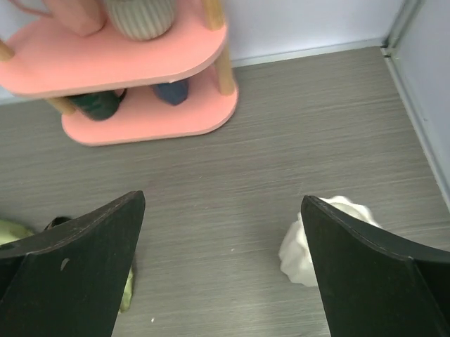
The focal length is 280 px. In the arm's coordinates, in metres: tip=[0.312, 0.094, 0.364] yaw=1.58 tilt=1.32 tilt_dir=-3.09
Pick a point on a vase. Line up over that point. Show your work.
Vase: at (141, 20)
Where the gripper would land: (254, 267)
Offset right in the image ≈ -0.137 m
Offset up in the image ≈ 0.310 m
Image right, in the arm's axes = (cos(yaw), sin(yaw)) = (cos(1.58), sin(1.58)) = (-0.009, 1.000)
Image up, in the arm's axes = (-sin(yaw), cos(yaw)) = (-1.000, -0.009)
Move = offset right × image right + offset up × image up = -0.137 × (-0.009, 1.000) + 0.310 × (-1.000, -0.009) = (-0.309, -0.140) m
New position = tip + move = (0.312, 0.094) + (-0.309, -0.140) = (0.003, -0.046) m
Length of the move = √((-0.309)² + (-0.140)²) = 0.339 m
Lined up before moving (within 0.02 m)? 0.339 ≥ 0.02, so no
